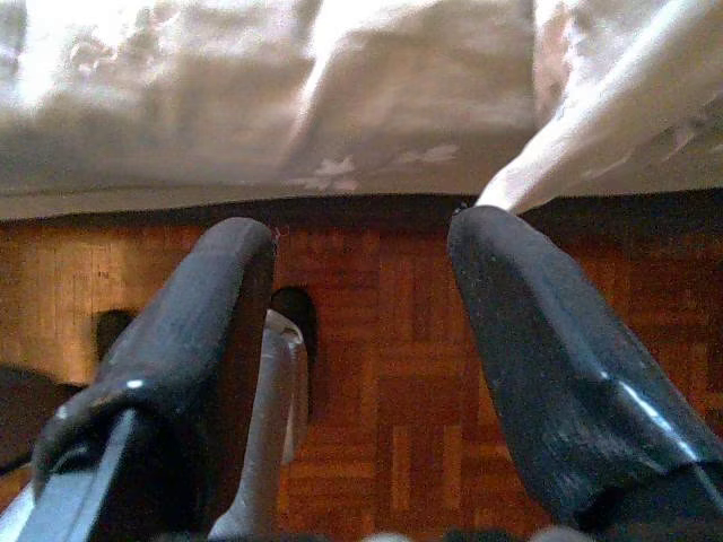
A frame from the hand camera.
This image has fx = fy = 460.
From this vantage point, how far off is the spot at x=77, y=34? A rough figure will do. 23 centimeters
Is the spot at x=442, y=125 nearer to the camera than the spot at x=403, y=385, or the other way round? The spot at x=442, y=125
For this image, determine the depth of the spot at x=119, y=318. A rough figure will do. 67 centimeters
